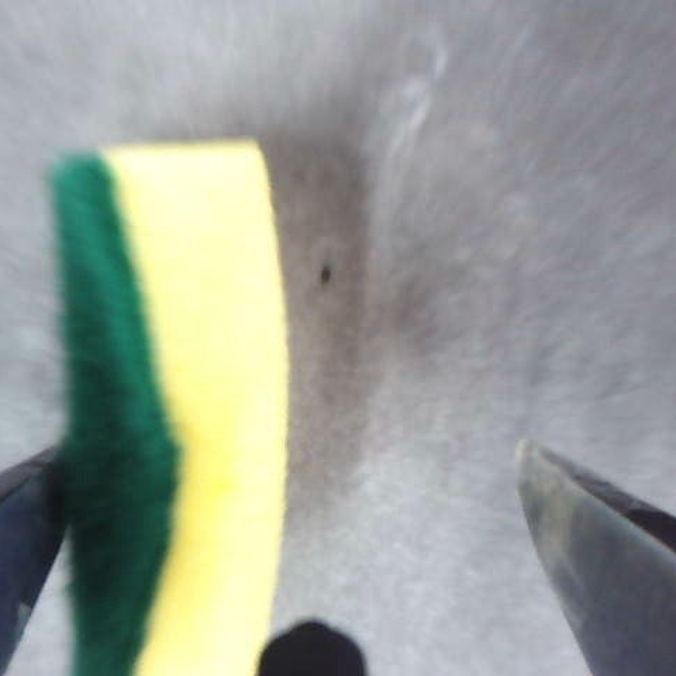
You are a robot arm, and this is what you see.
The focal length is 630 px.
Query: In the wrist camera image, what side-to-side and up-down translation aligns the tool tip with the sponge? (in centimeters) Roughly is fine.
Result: 2 centimetres left; 2 centimetres up
